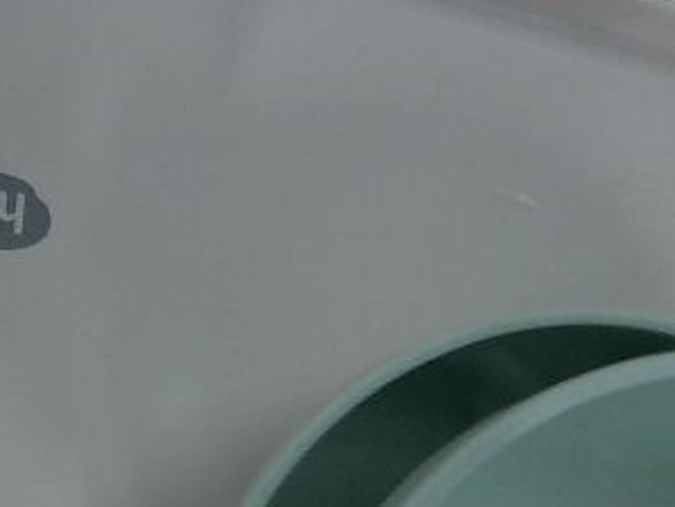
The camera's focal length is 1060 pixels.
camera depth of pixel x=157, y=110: 8.8 inches.
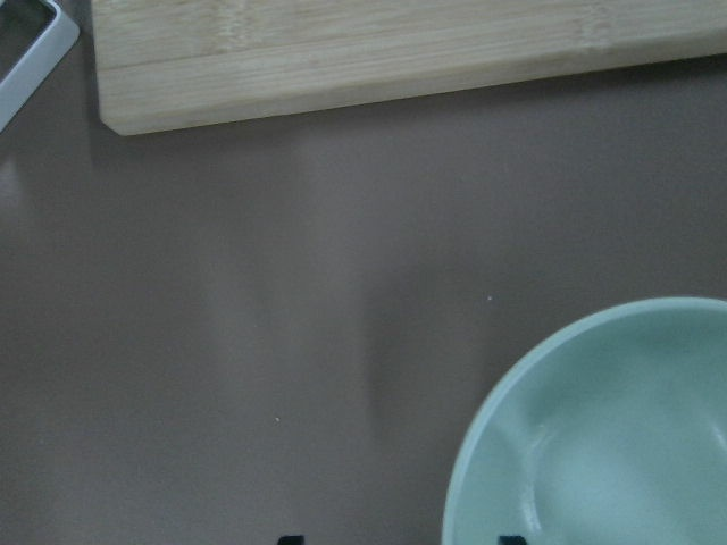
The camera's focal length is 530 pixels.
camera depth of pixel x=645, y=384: 7.3 inches.
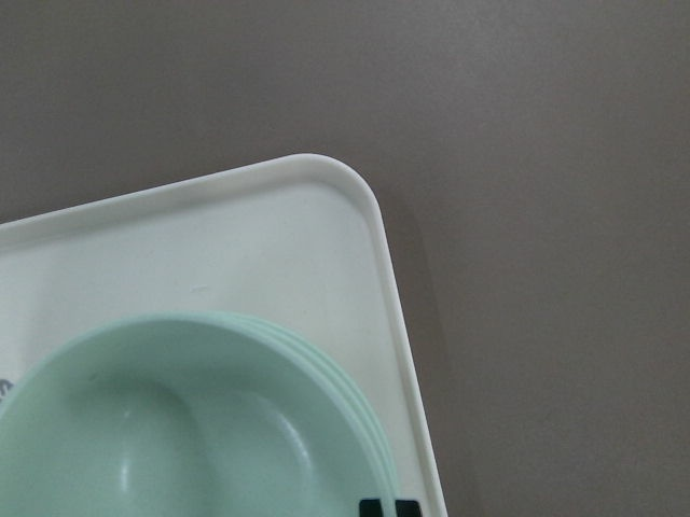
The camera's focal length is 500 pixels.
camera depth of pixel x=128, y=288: 9.4 inches.
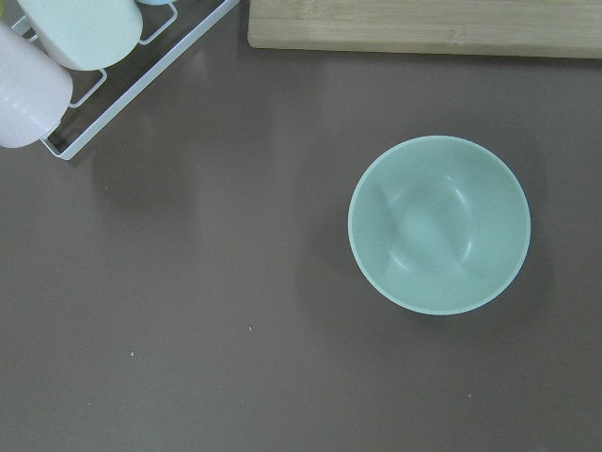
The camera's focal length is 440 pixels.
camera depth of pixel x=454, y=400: 14.6 inches.
